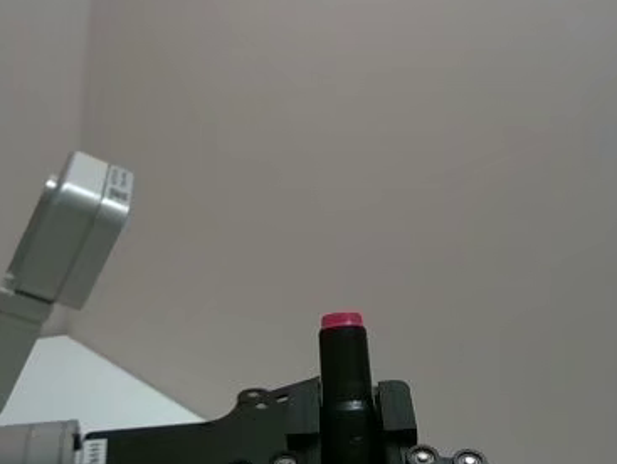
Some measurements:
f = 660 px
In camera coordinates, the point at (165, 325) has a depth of 78.5 cm.
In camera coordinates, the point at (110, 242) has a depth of 22.0 cm.
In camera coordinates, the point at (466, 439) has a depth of 50.0 cm.
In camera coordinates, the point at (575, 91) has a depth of 42.7 cm.
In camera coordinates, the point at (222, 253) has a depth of 70.1 cm.
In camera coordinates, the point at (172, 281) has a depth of 77.0 cm.
